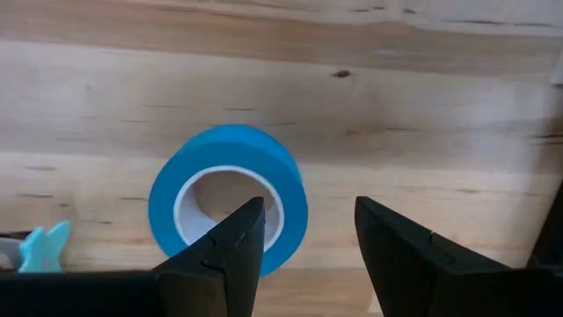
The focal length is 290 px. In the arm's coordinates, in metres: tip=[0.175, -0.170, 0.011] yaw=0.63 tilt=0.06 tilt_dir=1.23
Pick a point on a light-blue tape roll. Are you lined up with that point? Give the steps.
Light-blue tape roll: pixel (235, 148)
Where the gripper would land: (312, 203)
Error right in the picture: about -0.029 m
Error up in the picture: about 0.023 m
Picture right, in the arm's axes = (cos(yaw), sin(yaw)) = (cos(0.63), sin(0.63)) = (0.808, 0.589)
Picture up, in the arm's axes = (-sin(yaw), cos(yaw)) = (-0.589, 0.808)
Move = error right * picture right + error up * picture up = -0.029 * (0.808, 0.589) + 0.023 * (-0.589, 0.808) = (-0.037, 0.002) m
Target = tip + move = (0.175, -0.170) + (-0.037, 0.002) = (0.138, -0.168) m
Distance to move = sqrt((-0.037)^2 + 0.002^2) = 0.037 m
Lined up (within 0.02 m)? 0.037 >= 0.02, so no
